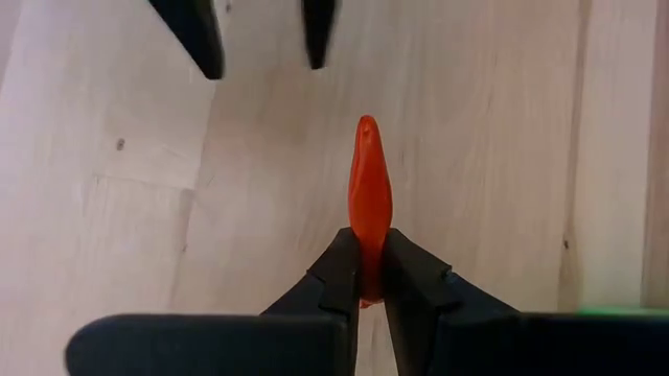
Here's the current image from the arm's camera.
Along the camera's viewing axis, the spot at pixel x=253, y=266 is 158 millimeters out.
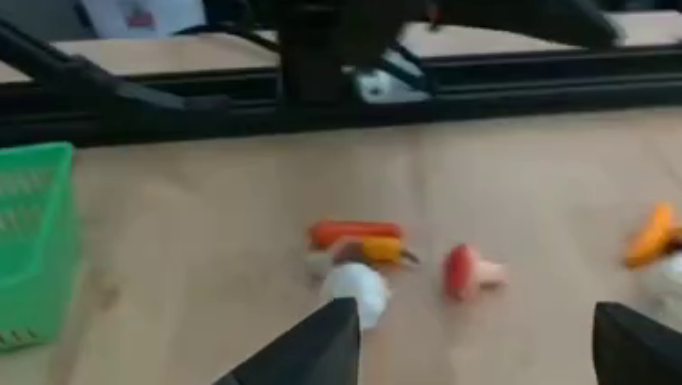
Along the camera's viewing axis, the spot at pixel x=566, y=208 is 368 millimeters out.
